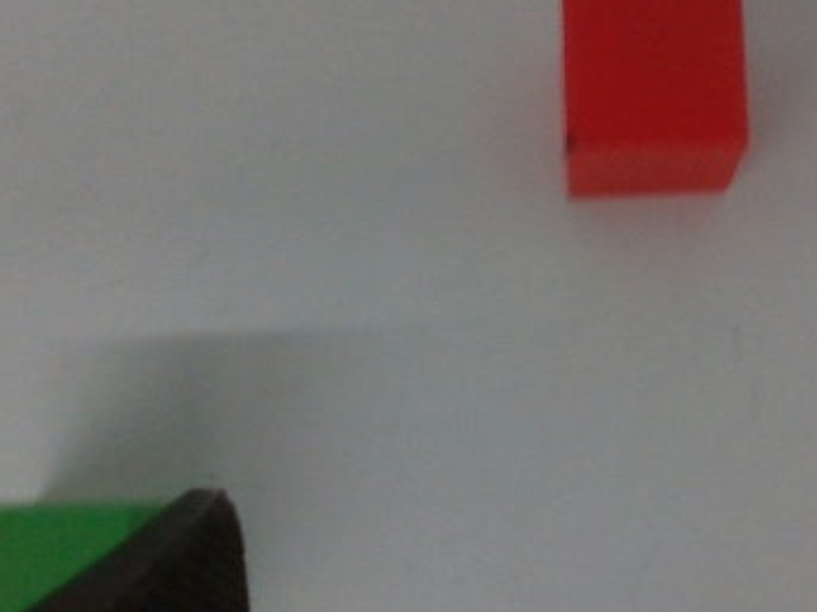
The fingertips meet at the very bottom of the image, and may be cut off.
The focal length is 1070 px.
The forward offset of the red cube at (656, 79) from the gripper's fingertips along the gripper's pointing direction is 19.1 cm.
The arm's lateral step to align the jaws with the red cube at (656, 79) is 3.2 cm to the right.
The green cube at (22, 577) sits 20.1 cm from the gripper's fingertips.
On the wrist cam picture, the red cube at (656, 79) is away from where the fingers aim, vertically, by 2.6 cm up.
